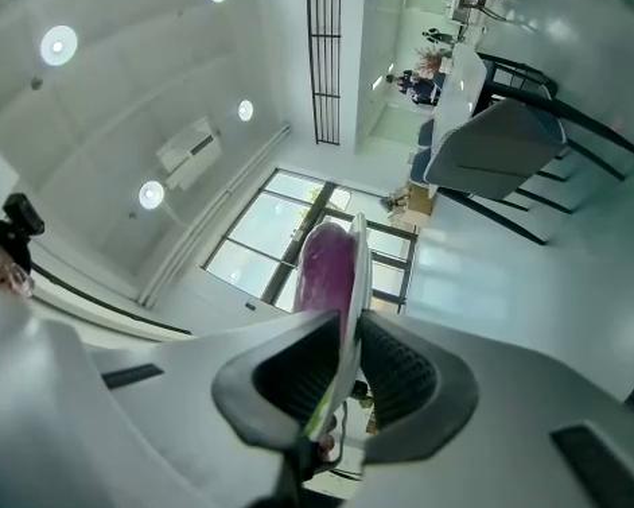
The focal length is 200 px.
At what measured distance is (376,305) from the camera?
400.3 centimetres

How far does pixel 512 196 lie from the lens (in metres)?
1.055

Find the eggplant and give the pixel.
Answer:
[325,267]

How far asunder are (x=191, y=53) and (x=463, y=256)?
6.277 metres

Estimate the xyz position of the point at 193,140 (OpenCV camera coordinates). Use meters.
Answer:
(-2.652, -2.181, 3.568)

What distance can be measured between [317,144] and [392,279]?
4.640 meters

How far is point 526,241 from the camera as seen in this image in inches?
34.17

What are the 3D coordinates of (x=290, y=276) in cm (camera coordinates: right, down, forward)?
(-57.9, 49.3, 445.9)

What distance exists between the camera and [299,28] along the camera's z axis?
293.0 centimetres

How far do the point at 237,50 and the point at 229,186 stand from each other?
3.742m

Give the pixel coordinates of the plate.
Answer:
(362, 272)

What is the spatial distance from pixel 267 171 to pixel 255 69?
2970mm

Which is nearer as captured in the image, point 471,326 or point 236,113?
point 471,326

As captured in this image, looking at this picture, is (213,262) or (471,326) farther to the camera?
(213,262)

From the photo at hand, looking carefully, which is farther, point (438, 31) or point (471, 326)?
point (438, 31)

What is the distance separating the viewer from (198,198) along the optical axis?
478.8cm

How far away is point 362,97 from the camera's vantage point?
4.202 metres

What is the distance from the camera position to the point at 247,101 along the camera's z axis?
13.564 ft

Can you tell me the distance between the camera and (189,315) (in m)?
3.969
